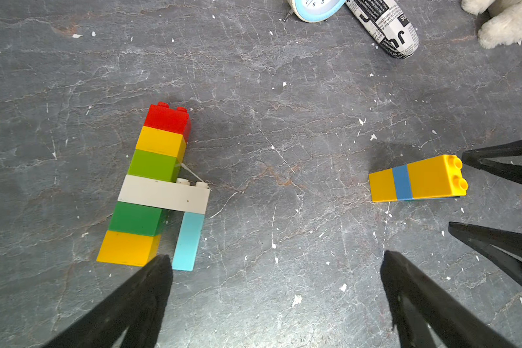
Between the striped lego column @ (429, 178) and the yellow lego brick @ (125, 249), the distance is 24.8 centimetres.
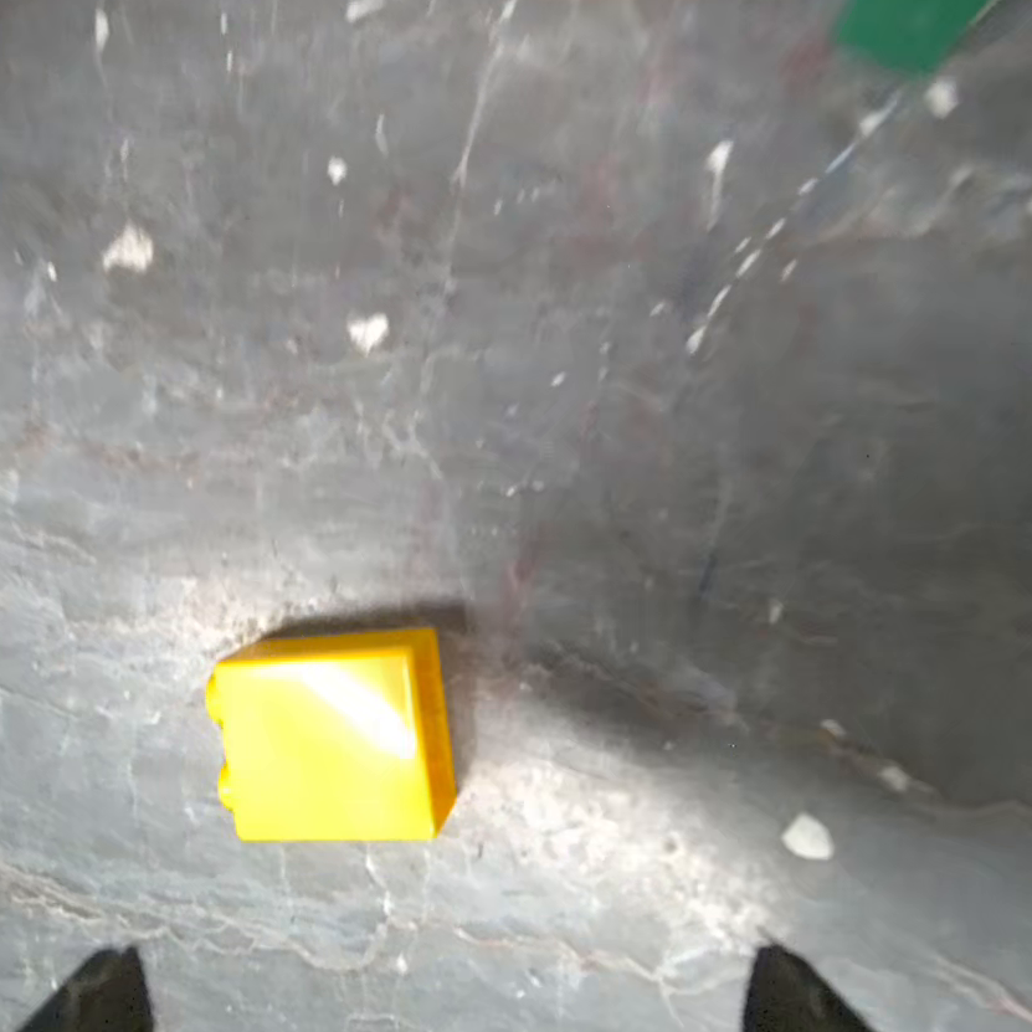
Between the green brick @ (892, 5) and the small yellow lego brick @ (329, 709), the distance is 13.1 centimetres.
